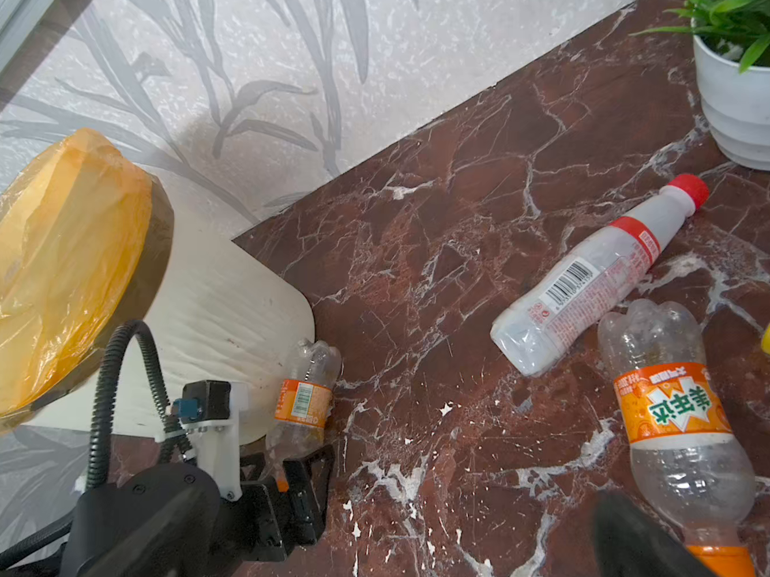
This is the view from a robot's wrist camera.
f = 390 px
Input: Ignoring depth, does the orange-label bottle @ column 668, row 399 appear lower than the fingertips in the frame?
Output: no
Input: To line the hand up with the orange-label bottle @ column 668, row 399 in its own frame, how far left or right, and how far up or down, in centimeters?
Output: 16.9 cm right / 8.0 cm down
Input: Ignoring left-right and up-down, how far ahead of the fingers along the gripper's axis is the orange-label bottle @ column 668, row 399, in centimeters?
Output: 12.6 cm
